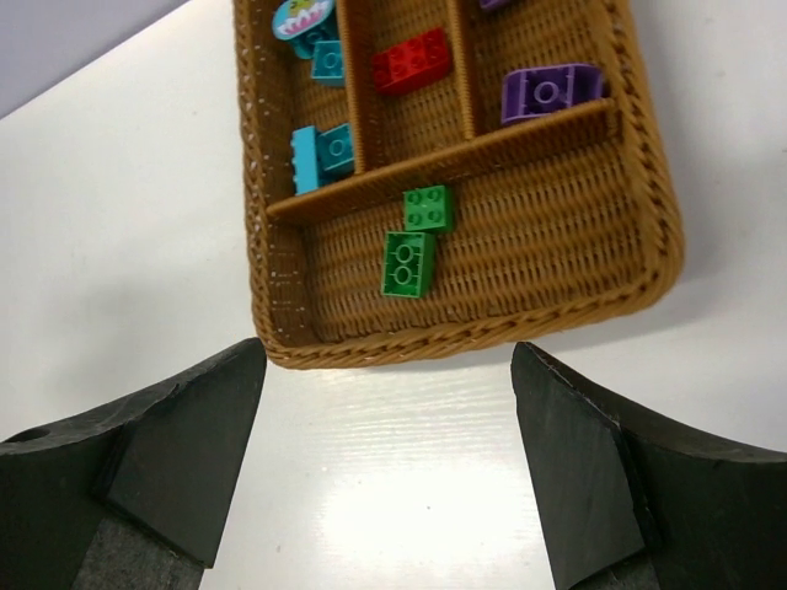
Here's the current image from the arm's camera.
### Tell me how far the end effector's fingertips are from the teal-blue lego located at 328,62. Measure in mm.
346 mm

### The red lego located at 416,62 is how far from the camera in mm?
376 mm

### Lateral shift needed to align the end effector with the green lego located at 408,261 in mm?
right by 8 mm

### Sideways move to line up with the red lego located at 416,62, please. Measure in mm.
right by 13 mm

